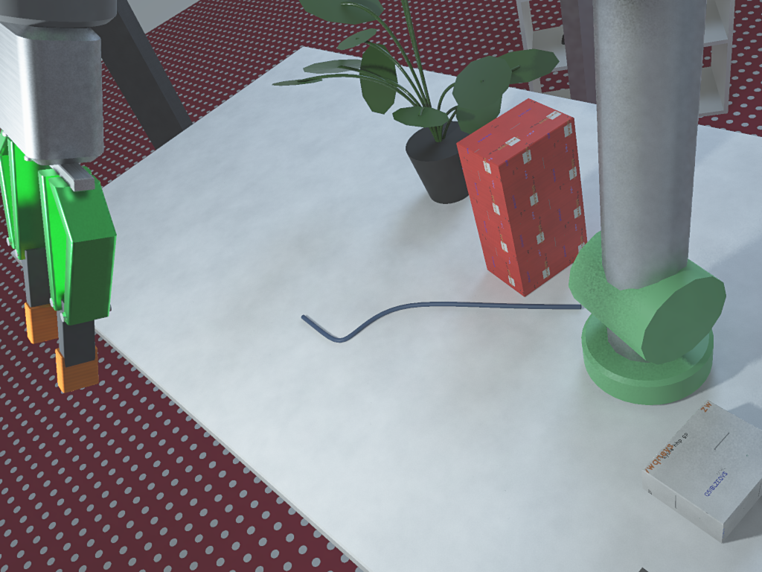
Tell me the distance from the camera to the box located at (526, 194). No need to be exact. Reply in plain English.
The camera sees the box located at (526, 194) at a depth of 691 mm.
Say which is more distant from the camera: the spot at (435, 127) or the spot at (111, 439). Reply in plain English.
For the spot at (435, 127) versus the spot at (111, 439), the deeper object is the spot at (111, 439).
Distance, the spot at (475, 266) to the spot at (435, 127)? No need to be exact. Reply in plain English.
The distance from the spot at (475, 266) to the spot at (435, 127) is 185 mm.
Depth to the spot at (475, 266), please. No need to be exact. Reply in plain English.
From where the picture was taken, the spot at (475, 266) is about 828 mm away.
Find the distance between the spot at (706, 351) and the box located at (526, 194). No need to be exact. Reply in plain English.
The direct distance between the spot at (706, 351) and the box located at (526, 194) works out to 219 mm.
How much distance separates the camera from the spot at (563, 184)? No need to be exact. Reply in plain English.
The spot at (563, 184) lies at roughly 713 mm from the camera.
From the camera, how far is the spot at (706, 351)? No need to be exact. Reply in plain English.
The distance between the lens and the spot at (706, 351) is 619 mm.
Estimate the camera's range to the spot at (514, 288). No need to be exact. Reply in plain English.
The camera depth at the spot at (514, 288) is 780 mm.
